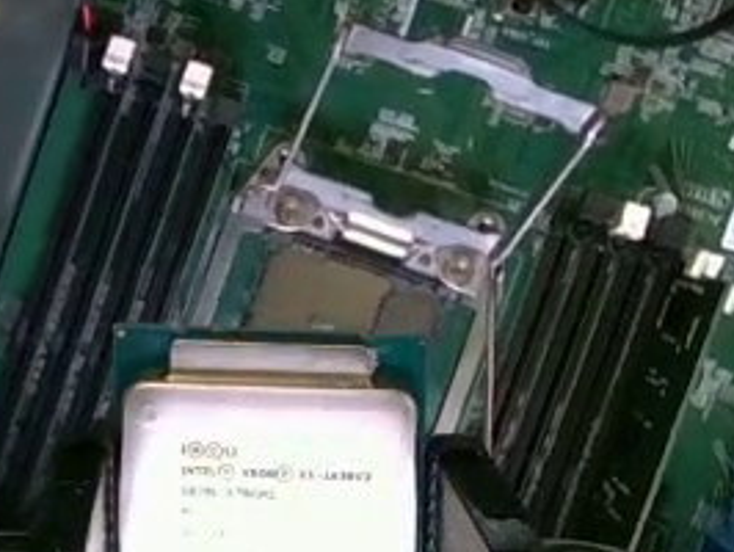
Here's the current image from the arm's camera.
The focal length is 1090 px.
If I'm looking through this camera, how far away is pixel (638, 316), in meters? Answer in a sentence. From the lens, pixel (638, 316) is about 0.302 m away.
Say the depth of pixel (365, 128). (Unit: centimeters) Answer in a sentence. The distance between the lens and pixel (365, 128) is 28.9 cm.
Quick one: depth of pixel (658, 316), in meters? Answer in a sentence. The camera sees pixel (658, 316) at a depth of 0.300 m.
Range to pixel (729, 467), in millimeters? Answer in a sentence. The distance between the lens and pixel (729, 467) is 317 mm.
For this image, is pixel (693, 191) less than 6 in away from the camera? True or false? false
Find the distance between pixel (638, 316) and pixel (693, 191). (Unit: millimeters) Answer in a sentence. From pixel (638, 316) to pixel (693, 191) it is 36 mm.
